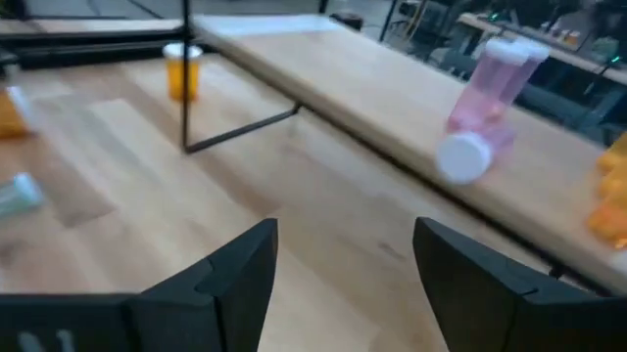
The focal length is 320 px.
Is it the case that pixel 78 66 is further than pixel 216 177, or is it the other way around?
pixel 78 66

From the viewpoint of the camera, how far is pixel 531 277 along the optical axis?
2.53 inches

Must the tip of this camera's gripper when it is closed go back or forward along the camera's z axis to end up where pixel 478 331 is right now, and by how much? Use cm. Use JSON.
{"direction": "back", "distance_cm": 3.9}

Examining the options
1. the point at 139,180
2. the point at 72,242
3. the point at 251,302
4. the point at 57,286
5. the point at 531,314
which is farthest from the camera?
the point at 139,180

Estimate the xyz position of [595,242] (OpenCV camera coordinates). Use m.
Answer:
(0.148, 0.035, 0.168)

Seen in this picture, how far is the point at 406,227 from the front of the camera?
1.211ft

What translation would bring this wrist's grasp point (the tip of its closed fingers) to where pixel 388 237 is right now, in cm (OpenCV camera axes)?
(6.7, 4.6, 23.8)

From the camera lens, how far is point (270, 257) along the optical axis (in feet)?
0.305

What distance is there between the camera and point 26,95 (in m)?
0.369

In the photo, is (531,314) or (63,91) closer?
(531,314)

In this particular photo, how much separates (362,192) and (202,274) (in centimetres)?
34.3

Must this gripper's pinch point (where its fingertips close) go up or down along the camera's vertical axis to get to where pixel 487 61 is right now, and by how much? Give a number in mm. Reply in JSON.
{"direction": "up", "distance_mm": 98}

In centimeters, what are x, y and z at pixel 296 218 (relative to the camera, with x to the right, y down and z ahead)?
(-2.2, 4.2, 33.2)

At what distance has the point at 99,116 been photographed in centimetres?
37.3

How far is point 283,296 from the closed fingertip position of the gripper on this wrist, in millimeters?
173

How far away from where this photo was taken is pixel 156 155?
34.8 cm

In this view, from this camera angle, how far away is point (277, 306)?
0.821ft

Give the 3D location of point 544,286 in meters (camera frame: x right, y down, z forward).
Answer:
(0.044, 0.021, 0.061)

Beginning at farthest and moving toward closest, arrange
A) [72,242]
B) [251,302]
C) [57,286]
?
[72,242] → [57,286] → [251,302]

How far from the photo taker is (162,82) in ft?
1.573

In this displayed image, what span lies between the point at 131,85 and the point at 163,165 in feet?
0.623

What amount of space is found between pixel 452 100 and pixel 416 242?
23.8cm

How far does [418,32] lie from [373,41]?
312.2cm

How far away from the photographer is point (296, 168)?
400mm

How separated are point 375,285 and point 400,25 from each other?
347.3 cm

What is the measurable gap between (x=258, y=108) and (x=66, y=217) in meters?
0.301
